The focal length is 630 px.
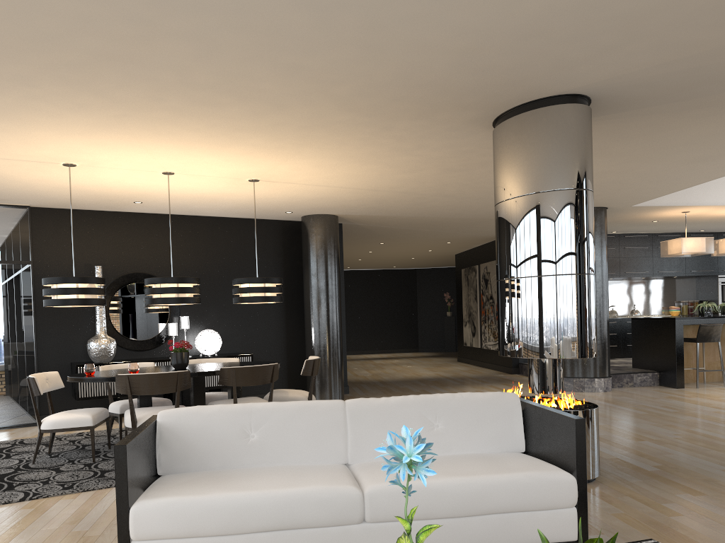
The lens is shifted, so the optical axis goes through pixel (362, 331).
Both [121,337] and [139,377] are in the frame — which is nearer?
[139,377]

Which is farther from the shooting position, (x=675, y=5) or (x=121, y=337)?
(x=121, y=337)

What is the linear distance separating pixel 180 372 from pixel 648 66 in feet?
14.1

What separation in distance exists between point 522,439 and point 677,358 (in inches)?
280

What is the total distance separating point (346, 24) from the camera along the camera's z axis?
3197 mm

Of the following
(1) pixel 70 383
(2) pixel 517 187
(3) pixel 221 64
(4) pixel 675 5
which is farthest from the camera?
(1) pixel 70 383

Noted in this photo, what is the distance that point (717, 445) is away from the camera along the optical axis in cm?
549

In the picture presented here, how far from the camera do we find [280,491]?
2.63 metres

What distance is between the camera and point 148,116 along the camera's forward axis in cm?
452

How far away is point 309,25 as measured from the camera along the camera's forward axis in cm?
320

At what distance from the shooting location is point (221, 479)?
289 centimetres

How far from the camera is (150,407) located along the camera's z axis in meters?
5.85

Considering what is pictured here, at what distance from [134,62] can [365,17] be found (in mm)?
1397

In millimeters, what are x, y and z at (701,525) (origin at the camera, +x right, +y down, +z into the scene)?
(1905, 1095, 3515)

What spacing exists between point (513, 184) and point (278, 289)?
290 centimetres

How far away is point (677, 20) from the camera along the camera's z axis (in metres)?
3.27

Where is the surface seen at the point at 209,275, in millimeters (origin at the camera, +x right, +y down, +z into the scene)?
(-2174, -798, 8907)

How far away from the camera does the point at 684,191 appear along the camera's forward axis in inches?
367

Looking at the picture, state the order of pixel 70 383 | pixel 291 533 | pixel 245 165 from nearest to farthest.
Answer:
1. pixel 291 533
2. pixel 245 165
3. pixel 70 383

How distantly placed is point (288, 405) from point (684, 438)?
4328 millimetres

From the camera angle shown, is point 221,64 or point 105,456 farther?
point 105,456

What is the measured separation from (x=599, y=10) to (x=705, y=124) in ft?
8.62

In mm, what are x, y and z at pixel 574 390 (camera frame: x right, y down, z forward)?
(1521, 426, 4484)
